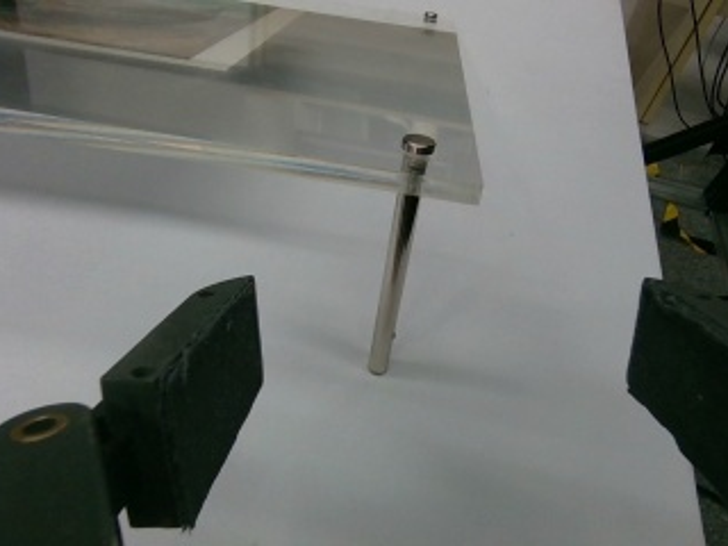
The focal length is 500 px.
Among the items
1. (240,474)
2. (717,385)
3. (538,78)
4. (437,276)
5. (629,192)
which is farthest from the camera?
(538,78)

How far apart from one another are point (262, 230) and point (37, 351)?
78mm

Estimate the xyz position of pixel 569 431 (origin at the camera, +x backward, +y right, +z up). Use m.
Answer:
(-0.146, 0.063, -0.048)

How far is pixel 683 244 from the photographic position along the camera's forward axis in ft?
3.868

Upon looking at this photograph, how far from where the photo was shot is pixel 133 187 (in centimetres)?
19.7

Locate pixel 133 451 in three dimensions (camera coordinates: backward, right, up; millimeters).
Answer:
(-66, -29, -23)

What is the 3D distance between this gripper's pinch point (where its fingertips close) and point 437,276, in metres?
0.070

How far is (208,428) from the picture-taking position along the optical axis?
0.252ft

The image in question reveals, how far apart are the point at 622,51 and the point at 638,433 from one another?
0.281 m

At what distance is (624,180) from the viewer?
0.752ft

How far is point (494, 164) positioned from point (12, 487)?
21.2cm

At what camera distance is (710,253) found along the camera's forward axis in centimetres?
116.2

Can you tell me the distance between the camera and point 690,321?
77 mm

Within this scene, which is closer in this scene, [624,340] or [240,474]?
[240,474]

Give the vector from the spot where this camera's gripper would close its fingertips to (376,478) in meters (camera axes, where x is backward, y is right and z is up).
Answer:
(-0.022, -0.014, -0.049)

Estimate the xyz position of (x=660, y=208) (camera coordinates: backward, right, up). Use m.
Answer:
(-1.250, 0.788, 0.172)

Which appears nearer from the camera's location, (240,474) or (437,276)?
(240,474)

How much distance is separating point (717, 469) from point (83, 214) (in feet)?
0.653

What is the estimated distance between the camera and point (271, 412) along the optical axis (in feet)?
0.469

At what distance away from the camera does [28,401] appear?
0.459 feet

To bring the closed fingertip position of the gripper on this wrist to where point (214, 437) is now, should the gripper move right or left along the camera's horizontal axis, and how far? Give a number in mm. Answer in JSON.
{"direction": "left", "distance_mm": 41}

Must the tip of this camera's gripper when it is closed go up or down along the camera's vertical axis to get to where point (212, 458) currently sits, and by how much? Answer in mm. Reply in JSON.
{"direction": "down", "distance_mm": 23}

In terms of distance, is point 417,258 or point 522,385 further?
point 417,258

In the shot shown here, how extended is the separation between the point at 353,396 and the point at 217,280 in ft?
0.204

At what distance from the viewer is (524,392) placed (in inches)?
6.04

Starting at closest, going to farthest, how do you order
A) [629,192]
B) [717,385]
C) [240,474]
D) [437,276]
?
[717,385]
[240,474]
[437,276]
[629,192]

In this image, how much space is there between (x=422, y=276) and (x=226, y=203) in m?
0.081
